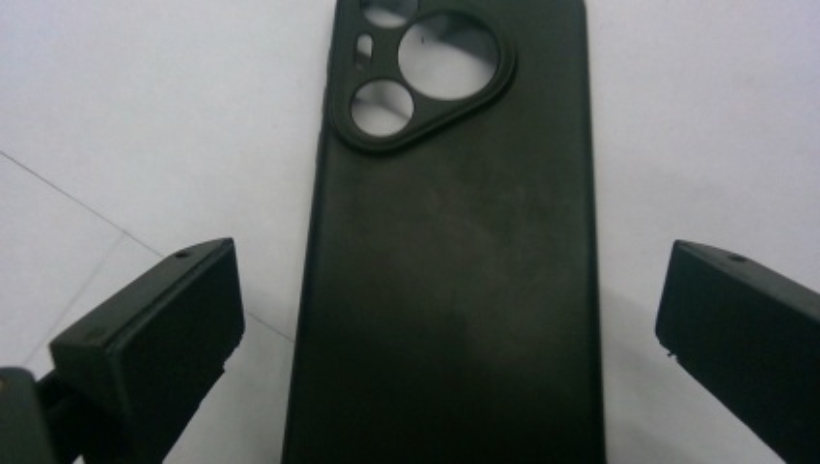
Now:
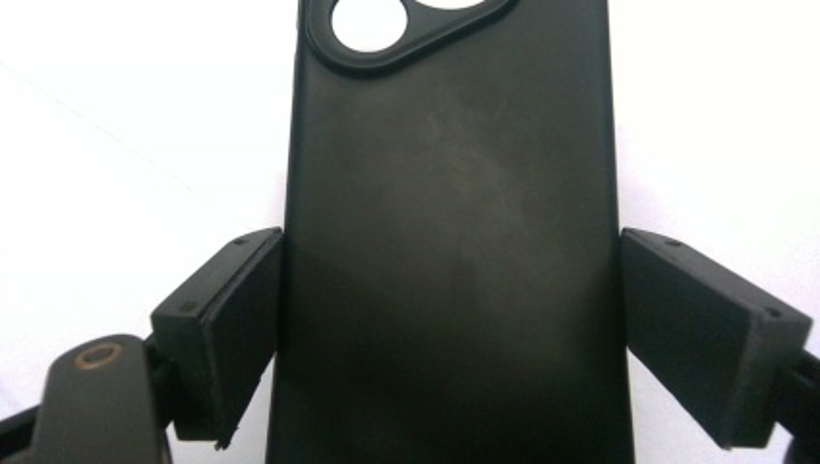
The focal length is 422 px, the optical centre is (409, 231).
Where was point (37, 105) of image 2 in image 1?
out of view
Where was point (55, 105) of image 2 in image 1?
out of view
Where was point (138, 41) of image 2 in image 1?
out of view
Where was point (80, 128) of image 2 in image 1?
out of view
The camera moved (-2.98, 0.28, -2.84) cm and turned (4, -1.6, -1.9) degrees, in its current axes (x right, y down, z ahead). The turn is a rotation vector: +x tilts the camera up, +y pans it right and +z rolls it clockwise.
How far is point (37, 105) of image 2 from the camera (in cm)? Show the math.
In image 1: out of view, so can't triangulate
Estimated depth ≈ 18.1 cm
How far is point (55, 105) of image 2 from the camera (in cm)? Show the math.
In image 1: out of view, so can't triangulate
Estimated depth ≈ 18.0 cm
